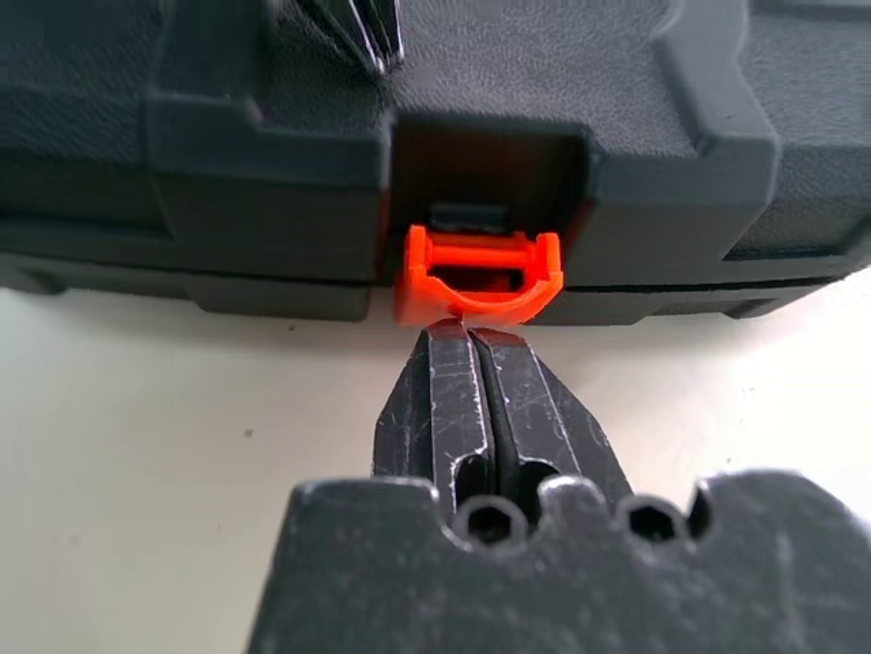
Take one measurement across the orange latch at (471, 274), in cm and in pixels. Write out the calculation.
Real size ≈ 2.8 cm
Opposite edges: (402, 274), (562, 276)
Apparent size = sqrt((562 - 402)^2 + (276 - 274)^2) = 160 px
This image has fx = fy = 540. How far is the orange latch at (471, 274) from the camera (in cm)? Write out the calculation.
Distance = focal length * real size / apparent size = 540 * 2.8 / 160 = 9.4 cm
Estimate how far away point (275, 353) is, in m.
0.129
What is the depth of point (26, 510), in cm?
10.8
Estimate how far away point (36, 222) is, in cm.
9.7
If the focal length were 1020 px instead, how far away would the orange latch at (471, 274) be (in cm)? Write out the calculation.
Distance = focal length * real size / apparent size = 1020 * 2.8 / 160 = 17.9 cm
